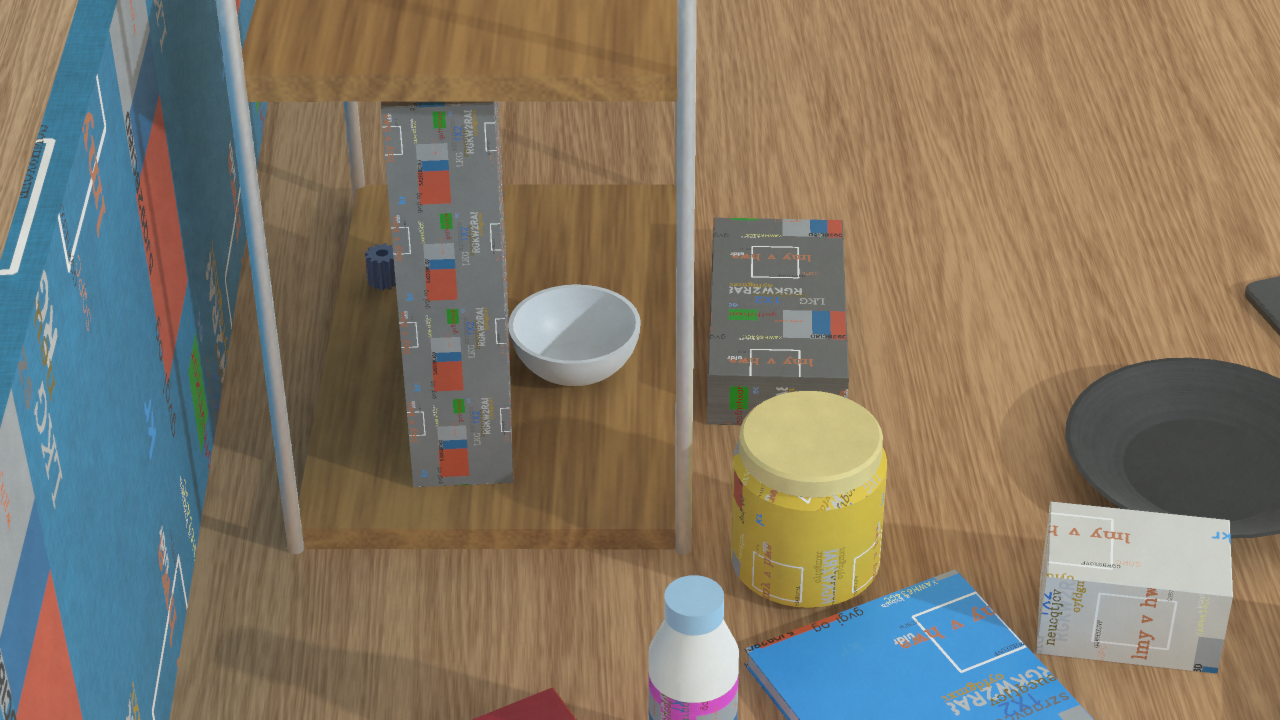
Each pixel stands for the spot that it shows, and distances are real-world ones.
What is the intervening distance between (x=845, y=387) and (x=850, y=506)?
0.559 ft

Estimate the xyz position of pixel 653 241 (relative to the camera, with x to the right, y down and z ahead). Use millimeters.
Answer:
(9, -82, 1627)

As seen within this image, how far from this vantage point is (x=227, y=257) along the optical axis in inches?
61.71

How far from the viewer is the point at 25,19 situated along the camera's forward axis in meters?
3.645

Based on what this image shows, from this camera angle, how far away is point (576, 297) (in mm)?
1528

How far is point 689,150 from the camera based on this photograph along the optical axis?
1.225 meters

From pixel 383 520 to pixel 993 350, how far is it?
1.401 feet

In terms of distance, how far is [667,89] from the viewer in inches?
47.54

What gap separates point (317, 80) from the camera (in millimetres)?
1206

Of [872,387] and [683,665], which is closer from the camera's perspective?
[683,665]

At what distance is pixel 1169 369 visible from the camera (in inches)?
59.09

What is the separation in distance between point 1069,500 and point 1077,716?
0.635ft

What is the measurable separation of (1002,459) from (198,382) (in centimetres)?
49.7

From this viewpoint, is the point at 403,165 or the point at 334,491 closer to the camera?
the point at 403,165

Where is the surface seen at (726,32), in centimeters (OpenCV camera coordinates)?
(6.9, -26.2, 188.6)

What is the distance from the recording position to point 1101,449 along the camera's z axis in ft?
4.773

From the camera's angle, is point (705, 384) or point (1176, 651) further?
point (705, 384)
